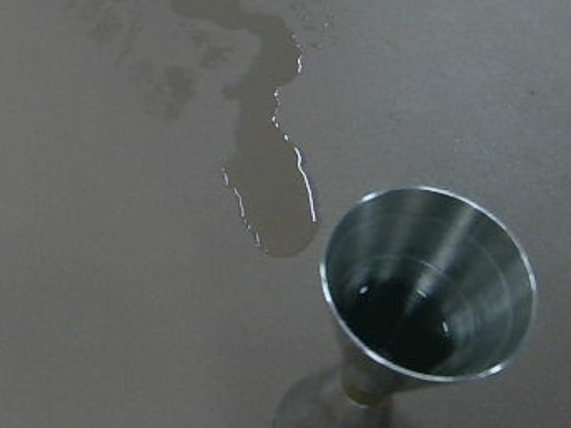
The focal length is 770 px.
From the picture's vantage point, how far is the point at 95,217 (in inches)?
12.05

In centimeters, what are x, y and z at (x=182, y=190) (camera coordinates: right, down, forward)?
(-4.3, -1.0, 31.8)

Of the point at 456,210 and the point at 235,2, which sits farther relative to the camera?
the point at 235,2

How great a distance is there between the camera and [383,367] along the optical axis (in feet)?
0.554

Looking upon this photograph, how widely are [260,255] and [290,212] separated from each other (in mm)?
24

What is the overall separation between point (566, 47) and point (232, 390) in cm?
24.2

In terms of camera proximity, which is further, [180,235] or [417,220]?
[180,235]

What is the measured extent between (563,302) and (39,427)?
0.201 meters

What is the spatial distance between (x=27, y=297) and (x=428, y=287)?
15.6 centimetres

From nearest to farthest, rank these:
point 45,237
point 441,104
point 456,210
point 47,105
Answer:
point 456,210 → point 45,237 → point 47,105 → point 441,104

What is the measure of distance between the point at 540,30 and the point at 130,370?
264mm

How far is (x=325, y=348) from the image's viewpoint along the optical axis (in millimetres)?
291

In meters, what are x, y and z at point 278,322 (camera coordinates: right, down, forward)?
(-0.003, 0.040, 0.294)

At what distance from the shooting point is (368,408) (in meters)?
0.235

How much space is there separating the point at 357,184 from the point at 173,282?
0.294ft

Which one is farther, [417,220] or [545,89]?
[545,89]

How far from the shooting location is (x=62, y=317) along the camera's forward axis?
0.283 metres

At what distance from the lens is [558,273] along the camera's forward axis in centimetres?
32.1

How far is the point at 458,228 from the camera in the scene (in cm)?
19.1

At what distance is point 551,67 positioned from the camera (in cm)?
38.3

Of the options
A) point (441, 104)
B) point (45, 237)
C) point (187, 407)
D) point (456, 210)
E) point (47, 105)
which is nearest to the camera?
point (456, 210)

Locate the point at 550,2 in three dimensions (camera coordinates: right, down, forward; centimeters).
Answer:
(13.7, -11.0, 40.9)

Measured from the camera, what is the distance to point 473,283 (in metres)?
0.192
